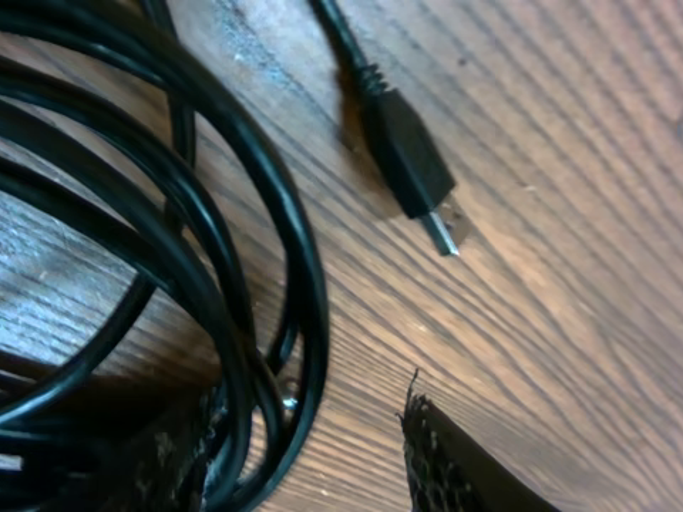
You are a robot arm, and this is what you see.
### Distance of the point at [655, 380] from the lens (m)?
roughly 0.231 m

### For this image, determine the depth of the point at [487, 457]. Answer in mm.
roughly 69 mm

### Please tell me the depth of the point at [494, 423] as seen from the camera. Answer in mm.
roughly 197 mm

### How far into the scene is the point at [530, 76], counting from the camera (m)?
roughly 0.131 m

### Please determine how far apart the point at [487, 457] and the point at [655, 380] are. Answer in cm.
roughly 21.0 cm

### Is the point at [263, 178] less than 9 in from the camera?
yes

